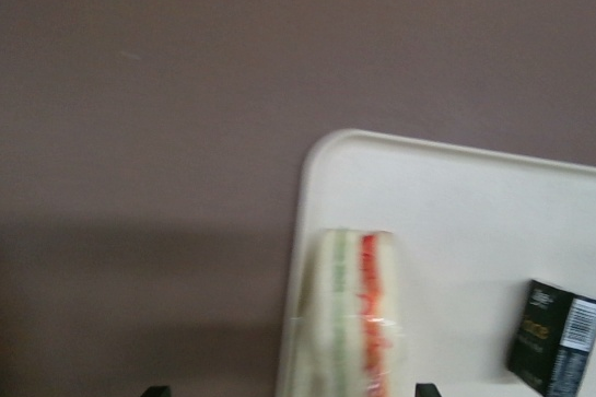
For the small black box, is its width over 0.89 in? Yes
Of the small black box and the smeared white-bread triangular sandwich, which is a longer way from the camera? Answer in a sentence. The small black box is the more distant one.
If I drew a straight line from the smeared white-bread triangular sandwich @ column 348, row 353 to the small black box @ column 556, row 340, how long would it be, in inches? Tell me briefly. Straight line: 5.7 in.
